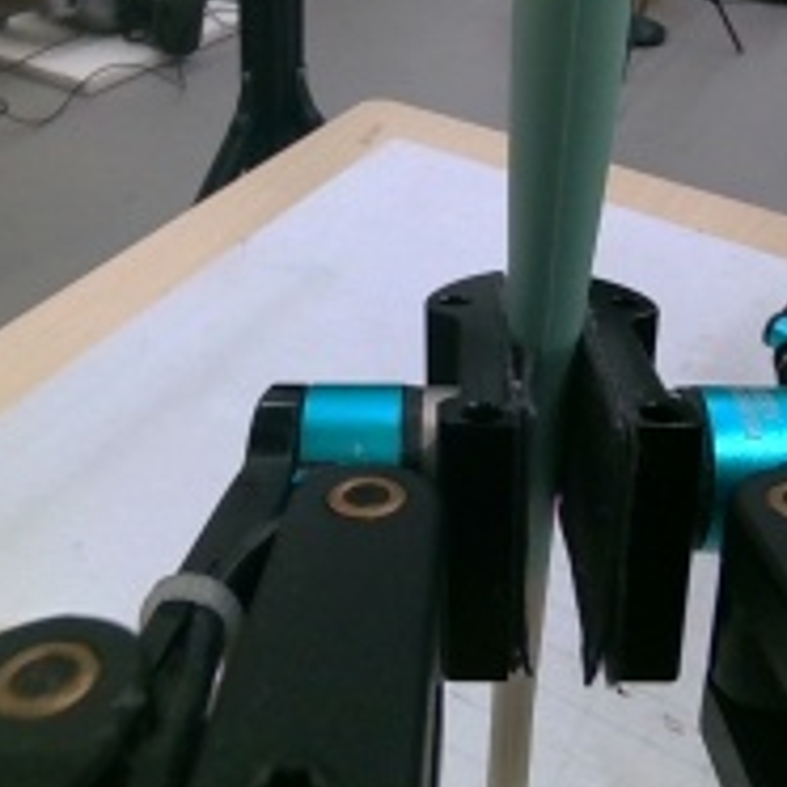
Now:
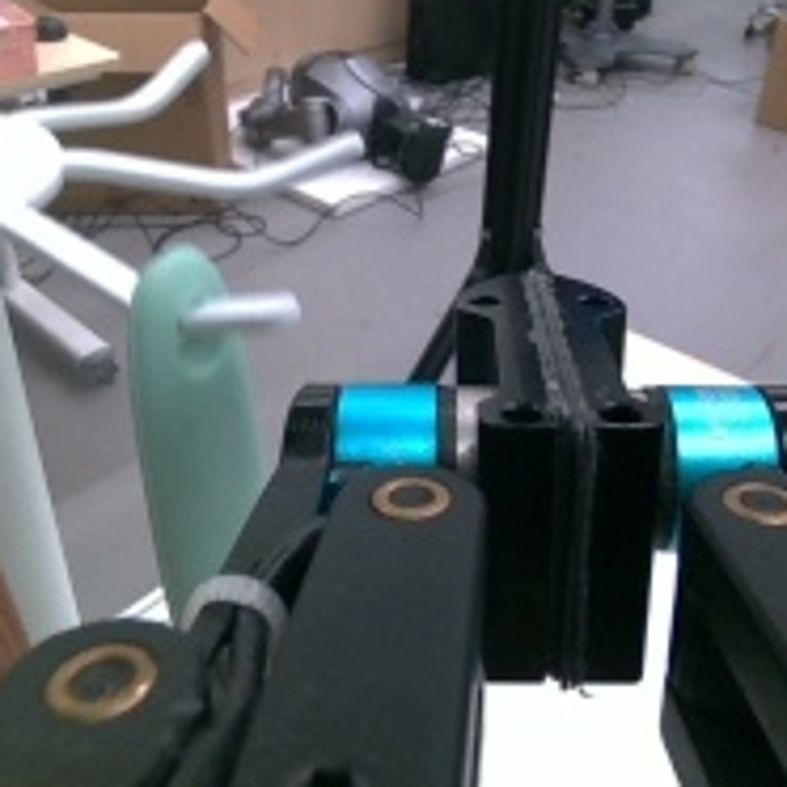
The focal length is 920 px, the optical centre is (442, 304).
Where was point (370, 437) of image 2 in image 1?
moved
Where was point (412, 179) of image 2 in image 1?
[171, 52]
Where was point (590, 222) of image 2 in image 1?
[364, 83]
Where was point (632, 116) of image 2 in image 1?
out of view
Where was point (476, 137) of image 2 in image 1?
[234, 5]
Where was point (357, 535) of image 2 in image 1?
on the gripper
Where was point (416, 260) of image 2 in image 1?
[181, 130]
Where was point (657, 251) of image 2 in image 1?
[432, 108]
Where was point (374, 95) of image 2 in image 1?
out of view
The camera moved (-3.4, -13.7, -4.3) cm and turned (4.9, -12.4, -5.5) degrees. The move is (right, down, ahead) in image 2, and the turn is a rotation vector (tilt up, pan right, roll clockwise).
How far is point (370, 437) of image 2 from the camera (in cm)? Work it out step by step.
In image 1: it moved, so can't triangulate
Estimated depth ≈ 8.5 cm
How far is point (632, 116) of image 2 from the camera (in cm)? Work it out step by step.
In image 1: out of view, so can't triangulate
Estimated depth ≈ 319.1 cm
